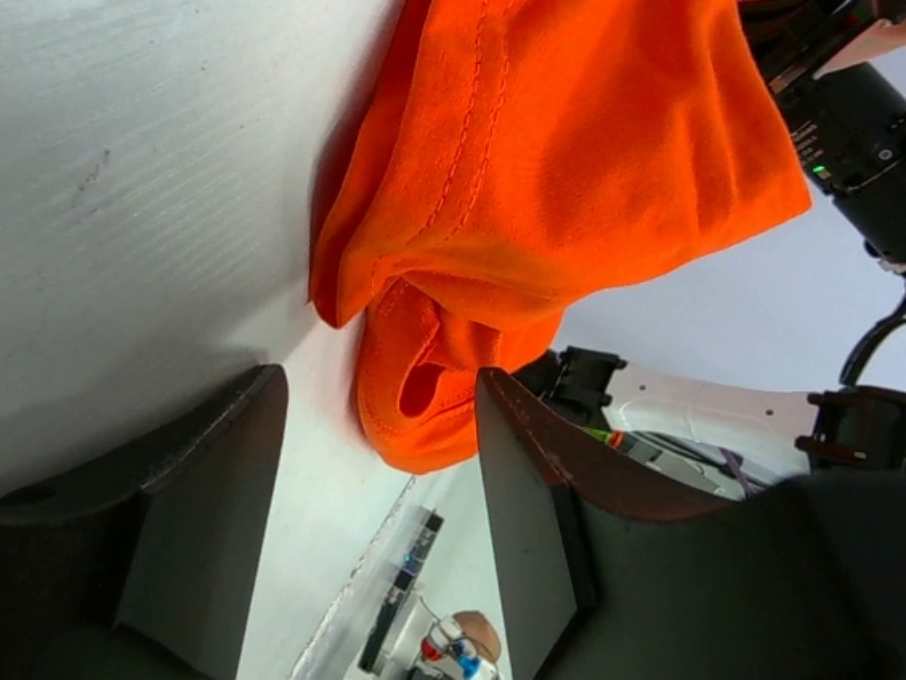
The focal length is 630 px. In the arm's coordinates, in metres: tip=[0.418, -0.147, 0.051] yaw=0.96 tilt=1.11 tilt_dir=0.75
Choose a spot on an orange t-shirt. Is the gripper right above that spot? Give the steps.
Orange t-shirt: pixel (574, 135)
Where the gripper would land: (301, 339)
Error right in the picture ~ 0.057 m
Error up in the picture ~ 0.037 m
Picture right, in the arm's axes = (cos(yaw), sin(yaw)) = (cos(0.96), sin(0.96)) = (0.574, 0.819)
Picture up, in the arm's axes = (-sin(yaw), cos(yaw)) = (-0.819, 0.574)
Move = error right * picture right + error up * picture up = 0.057 * (0.574, 0.819) + 0.037 * (-0.819, 0.574) = (0.002, 0.068) m
Goal = tip + move = (0.418, -0.147) + (0.002, 0.068) = (0.420, -0.079) m
Distance to move = sqrt(0.002**2 + 0.068**2) = 0.068 m
Lined up (within 0.02 m)? 0.068 >= 0.02, so no
